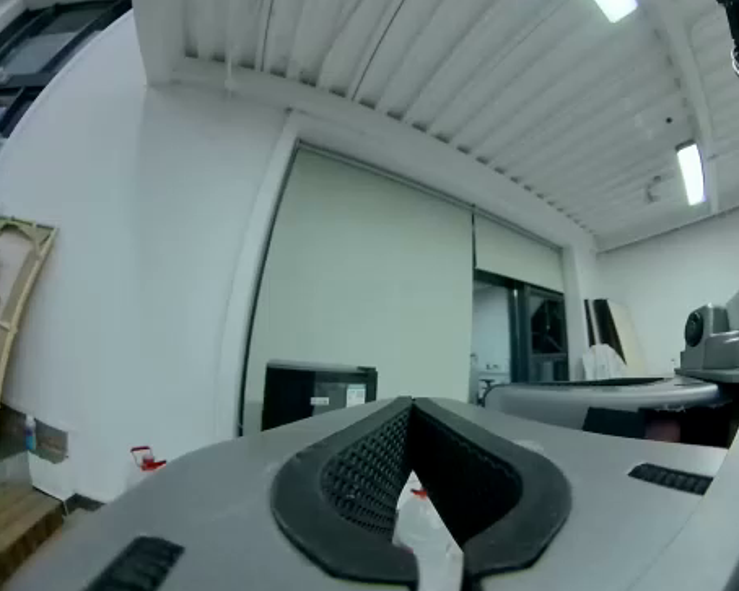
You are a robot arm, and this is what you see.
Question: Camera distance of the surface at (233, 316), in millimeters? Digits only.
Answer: 1240

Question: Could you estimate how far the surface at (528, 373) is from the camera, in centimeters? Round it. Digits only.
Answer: 222

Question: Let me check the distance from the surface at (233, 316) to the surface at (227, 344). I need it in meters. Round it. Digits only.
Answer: 0.15

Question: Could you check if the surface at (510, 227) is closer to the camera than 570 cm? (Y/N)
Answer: Y

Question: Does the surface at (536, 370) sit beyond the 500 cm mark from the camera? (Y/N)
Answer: N

